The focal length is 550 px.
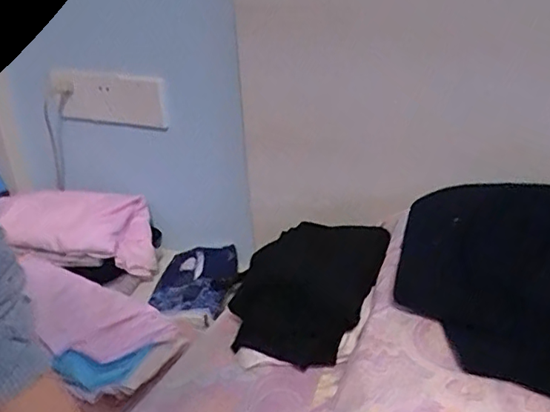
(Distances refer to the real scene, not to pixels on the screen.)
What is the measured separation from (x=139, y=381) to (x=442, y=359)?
0.36 m

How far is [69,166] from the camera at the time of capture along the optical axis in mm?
1008

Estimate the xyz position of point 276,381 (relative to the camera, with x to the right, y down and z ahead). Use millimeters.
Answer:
(1, 190, 596)

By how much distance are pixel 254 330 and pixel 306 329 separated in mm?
60

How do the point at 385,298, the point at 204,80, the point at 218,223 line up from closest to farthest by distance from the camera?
the point at 385,298 → the point at 204,80 → the point at 218,223

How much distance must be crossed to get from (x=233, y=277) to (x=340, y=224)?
0.23 meters

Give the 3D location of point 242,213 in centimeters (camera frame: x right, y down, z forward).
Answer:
(-5.2, 1.1, 88.8)

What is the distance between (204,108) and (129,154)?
196 mm

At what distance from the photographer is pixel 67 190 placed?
3.293 ft

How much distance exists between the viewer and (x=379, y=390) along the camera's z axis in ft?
1.62

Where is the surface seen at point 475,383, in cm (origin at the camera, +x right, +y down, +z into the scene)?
(17.7, 15.7, 48.8)

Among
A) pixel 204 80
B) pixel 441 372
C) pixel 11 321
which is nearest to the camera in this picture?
pixel 11 321

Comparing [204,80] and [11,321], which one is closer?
[11,321]

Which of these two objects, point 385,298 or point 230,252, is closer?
point 385,298

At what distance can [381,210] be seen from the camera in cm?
68.2

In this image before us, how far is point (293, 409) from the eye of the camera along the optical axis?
566 mm

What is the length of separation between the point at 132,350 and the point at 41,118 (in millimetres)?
488

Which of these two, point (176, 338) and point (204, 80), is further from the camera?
point (204, 80)

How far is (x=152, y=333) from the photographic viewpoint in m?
0.73

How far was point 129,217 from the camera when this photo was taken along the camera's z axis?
94.9 centimetres

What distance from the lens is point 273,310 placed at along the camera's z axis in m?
0.64

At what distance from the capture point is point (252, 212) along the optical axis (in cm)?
87.4

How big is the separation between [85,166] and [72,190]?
54 millimetres
